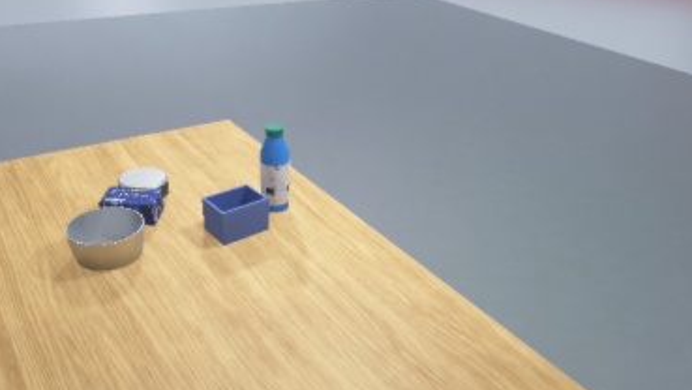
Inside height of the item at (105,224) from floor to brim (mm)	48
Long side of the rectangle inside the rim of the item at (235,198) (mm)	78
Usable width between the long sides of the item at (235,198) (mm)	56
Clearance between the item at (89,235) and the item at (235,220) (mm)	96
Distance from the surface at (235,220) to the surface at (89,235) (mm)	228
